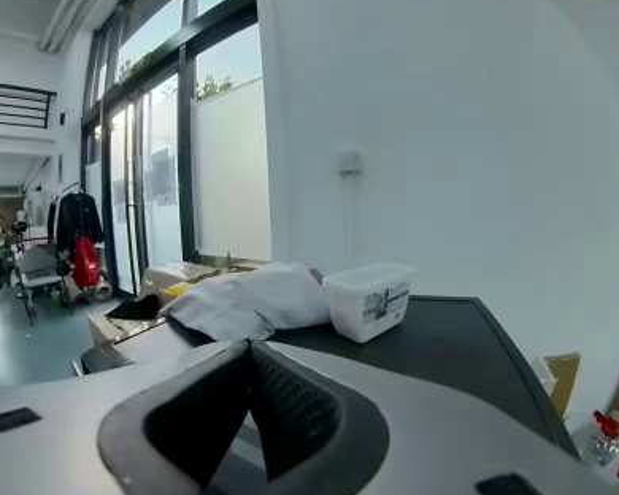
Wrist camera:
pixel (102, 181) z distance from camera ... 208 cm
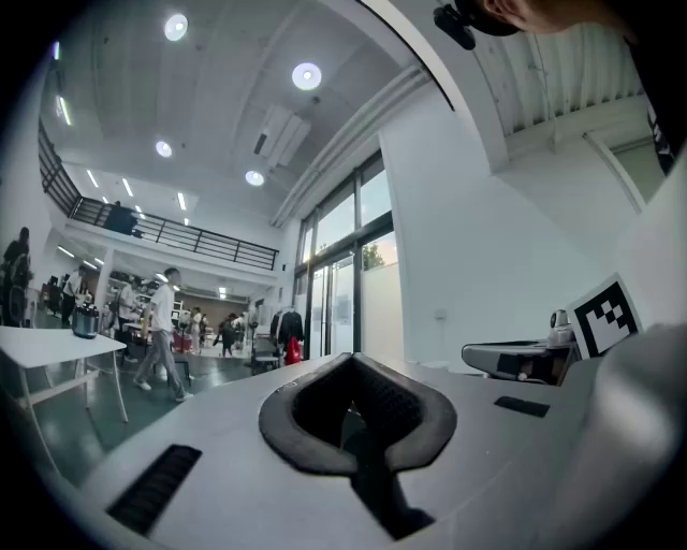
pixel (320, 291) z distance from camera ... 334 cm
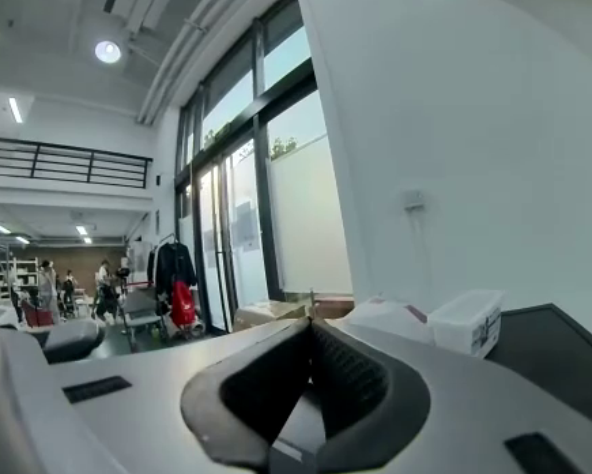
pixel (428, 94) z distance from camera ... 72 cm
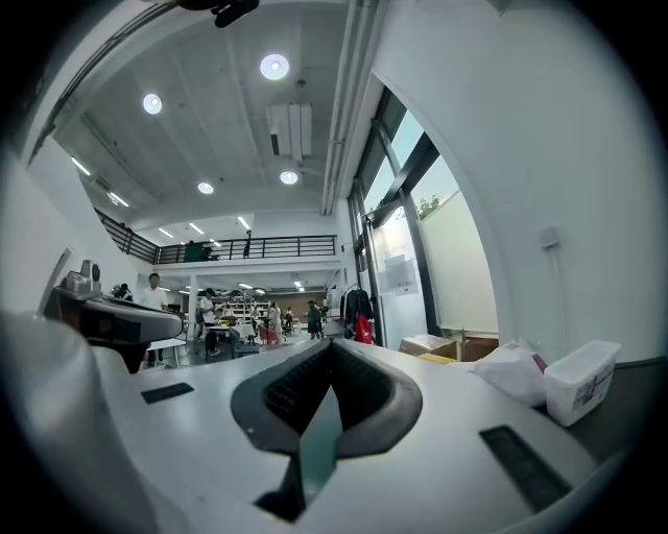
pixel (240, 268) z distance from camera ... 466 cm
